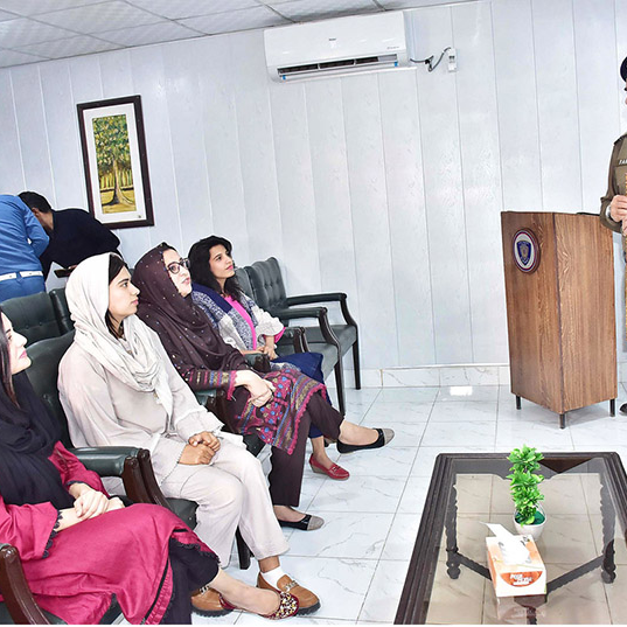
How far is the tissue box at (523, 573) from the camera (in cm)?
192.9
